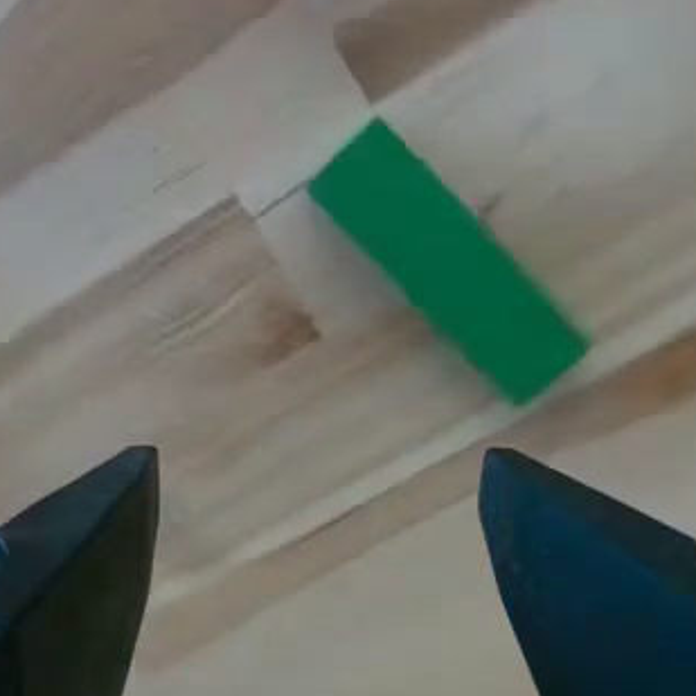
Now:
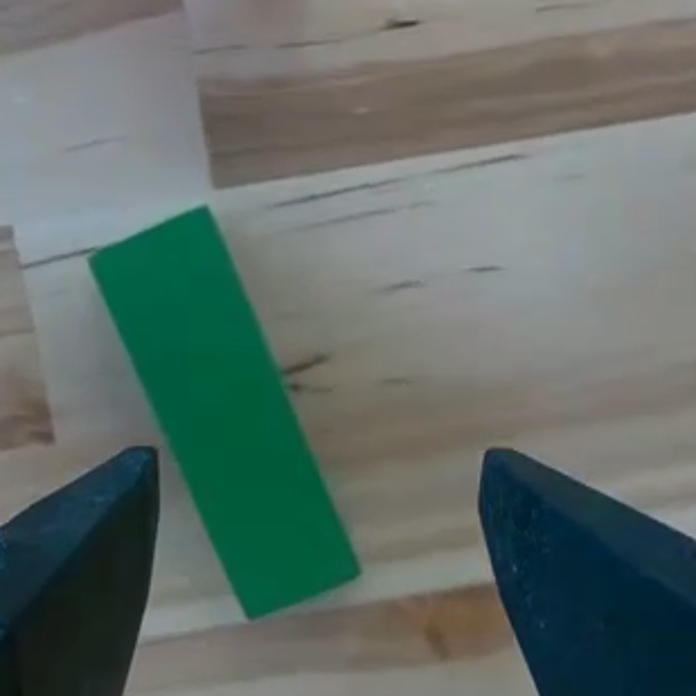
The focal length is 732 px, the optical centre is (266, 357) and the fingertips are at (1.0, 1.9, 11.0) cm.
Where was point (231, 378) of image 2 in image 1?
[444, 233]
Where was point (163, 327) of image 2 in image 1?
[380, 215]
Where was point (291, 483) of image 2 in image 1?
[517, 294]
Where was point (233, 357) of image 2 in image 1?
[439, 217]
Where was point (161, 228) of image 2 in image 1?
[351, 146]
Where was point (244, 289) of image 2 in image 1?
[428, 164]
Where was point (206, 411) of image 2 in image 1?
[434, 265]
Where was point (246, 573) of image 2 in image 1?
[508, 377]
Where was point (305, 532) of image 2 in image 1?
[537, 334]
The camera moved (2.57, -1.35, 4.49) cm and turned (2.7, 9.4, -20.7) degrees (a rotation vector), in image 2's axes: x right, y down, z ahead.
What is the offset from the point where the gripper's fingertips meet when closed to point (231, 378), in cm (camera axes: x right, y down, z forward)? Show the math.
Match in image 1: (444, 233)
Lens distortion: small
With the camera's turn undone = (444, 233) rotated by (-2.7, -9.4, 20.7) degrees = (347, 318)
Disparity in x = 347 - 231 = 116 px
Pixels from centre = 347 - 266 = 81 px
Depth = (focal length · move right - pixels from centre · move ahead) / disparity = (732 · 2.57 - 81 · 4.49) / 116 = (1881.24 - 363.69) / 116 = 1517.55 / 116 = 13.1 cm
Right of the camera = (x - centre x) · depth / focal length = (231 - 266) · 13.1 / 732 = -0.6 cm
Down from the camera = (y - centre y) · depth / focal length = (378 - 357) · 13.1 / 732 = 0.4 cm
From the fingertips = (right, down, depth) - fingertips = (-0.6, 0.4, 13.1) - (1.0, 1.9, 11.0) = (-1.6, -1.5, 2.1) cm
Between the fingers? no
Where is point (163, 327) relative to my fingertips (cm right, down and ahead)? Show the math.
Match in image 1: (380, 215)
Lens distortion: small
With the camera's turn undone = (380, 215) rotated by (-2.7, -9.4, 20.7) degrees = (297, 279)
Disparity in x = 297 - 163 = 134 px
Pixels from centre = 297 - 266 = 31 px
Depth = (focal length · move right - pixels from centre · move ahead) / disparity = (732 · 2.57 - 31 · 4.49) / 134 = (1881.24 - 139.19) / 134 = 1742.05 / 134 = 13.0 cm
Right of the camera = (x - centre x) · depth / focal length = (163 - 266) · 13.0 / 732 = -1.8 cm
Down from the camera = (y - centre y) · depth / focal length = (327 - 357) · 13.0 / 732 = -0.5 cm
From the fingertips = (right, down, depth) - fingertips = (-1.8, -0.5, 13.0) - (1.0, 1.9, 11.0) = (-2.8, -2.4, 2.0) cm
Between the fingers? no
